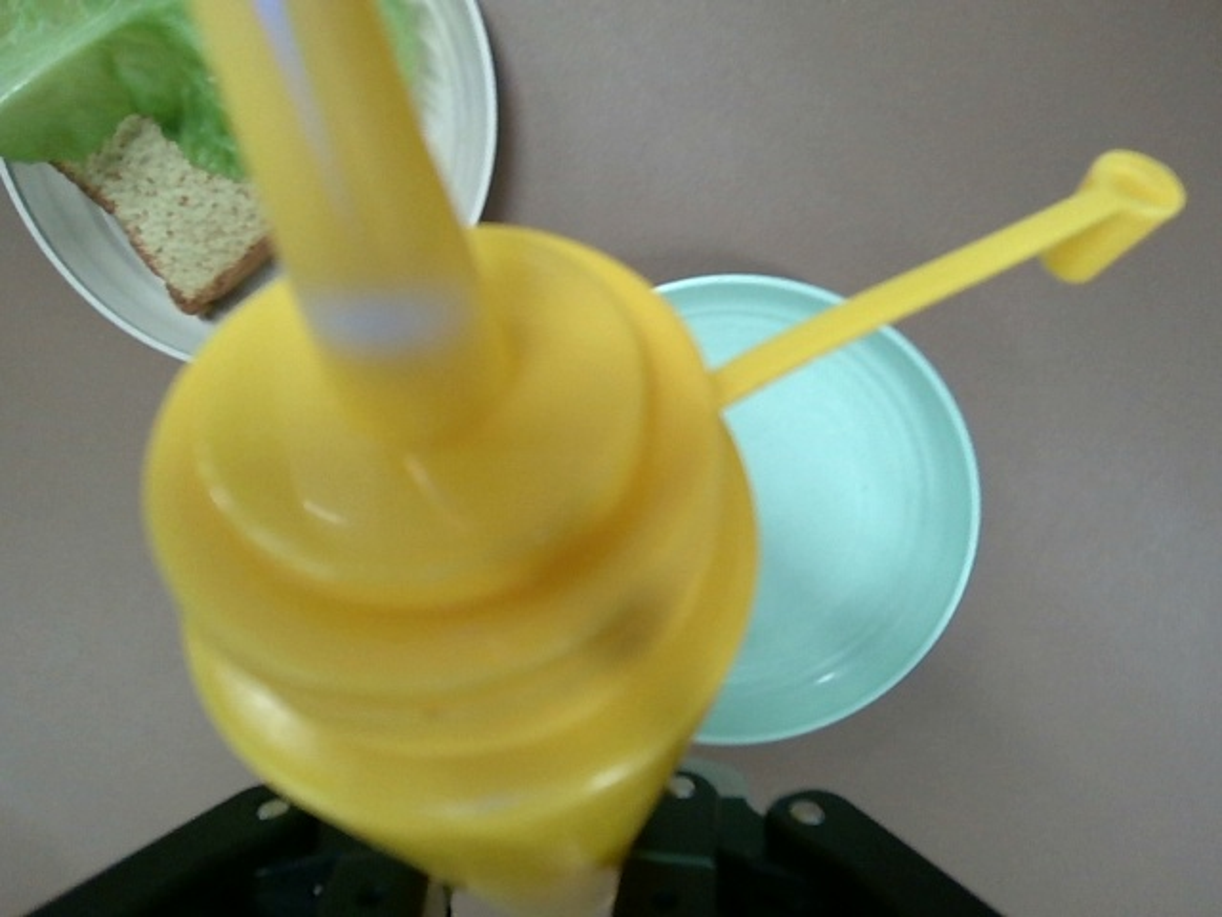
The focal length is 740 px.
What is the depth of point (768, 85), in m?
0.283
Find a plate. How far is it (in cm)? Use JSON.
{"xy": [73, 230], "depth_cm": 29.3}
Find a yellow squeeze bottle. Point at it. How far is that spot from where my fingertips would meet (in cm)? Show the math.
Where the fingertips would meet: at (567, 730), depth ≈ 16.4 cm
Yellow squeeze bottle: at (451, 526), depth ≈ 6.4 cm
Forward = object depth − fingertip depth = 6.4 − 16.4 = -10.0 cm
Right of the fingertips ≈ -0.3 cm
Down from the fingertips ≈ -5.4 cm
Straight-line distance = √(forward² + right² + down²) = √((-10.0)² + (-0.3)² + (-5.4)²) = 11.4 cm
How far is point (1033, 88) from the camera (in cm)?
27.7
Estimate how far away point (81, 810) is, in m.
0.390
